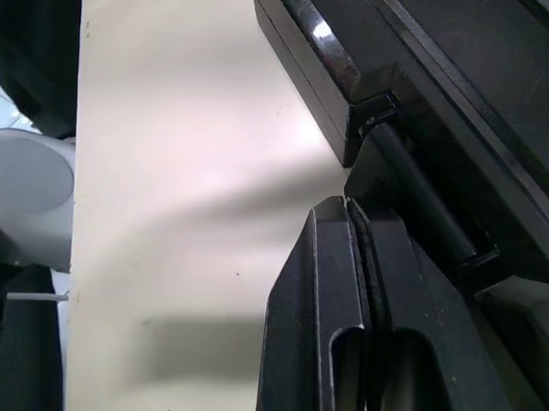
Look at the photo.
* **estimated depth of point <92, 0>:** 16.0 centimetres
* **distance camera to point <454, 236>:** 7.6 centimetres
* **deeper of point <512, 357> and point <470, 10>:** Point <470, 10>
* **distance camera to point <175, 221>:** 11.3 centimetres
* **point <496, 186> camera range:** 7.2 centimetres
